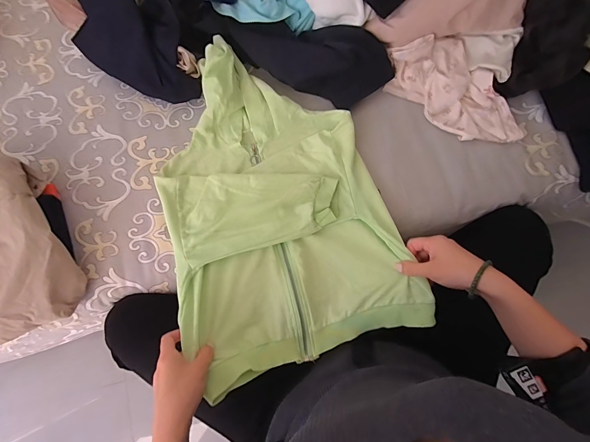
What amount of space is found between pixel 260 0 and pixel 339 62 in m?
0.18

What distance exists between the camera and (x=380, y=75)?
56.9 centimetres

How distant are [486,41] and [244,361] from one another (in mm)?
686

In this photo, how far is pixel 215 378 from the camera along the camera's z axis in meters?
0.42

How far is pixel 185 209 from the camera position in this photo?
21.37 inches

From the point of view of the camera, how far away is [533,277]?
55.1cm

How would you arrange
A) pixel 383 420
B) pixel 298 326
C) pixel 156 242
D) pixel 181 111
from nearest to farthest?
1. pixel 383 420
2. pixel 298 326
3. pixel 156 242
4. pixel 181 111

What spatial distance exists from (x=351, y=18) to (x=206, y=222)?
426 millimetres

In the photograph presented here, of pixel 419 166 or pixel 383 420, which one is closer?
pixel 383 420

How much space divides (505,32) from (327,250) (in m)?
0.50

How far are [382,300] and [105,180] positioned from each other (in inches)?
20.68

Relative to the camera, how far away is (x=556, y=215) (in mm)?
603

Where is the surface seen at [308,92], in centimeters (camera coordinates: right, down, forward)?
(2.6, -24.4, 59.6)

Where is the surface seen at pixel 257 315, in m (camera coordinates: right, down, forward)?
(-0.059, 0.150, 0.498)

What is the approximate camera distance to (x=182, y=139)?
23.13 inches

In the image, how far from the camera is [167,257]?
1.751 ft

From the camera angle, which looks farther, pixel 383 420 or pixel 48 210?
pixel 48 210

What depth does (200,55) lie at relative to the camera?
1.902ft

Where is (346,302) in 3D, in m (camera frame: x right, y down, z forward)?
(0.082, 0.129, 0.499)

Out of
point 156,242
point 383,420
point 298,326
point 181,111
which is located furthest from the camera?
point 181,111

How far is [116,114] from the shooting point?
59.9 cm

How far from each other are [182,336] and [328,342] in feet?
0.72

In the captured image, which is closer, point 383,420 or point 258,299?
point 383,420
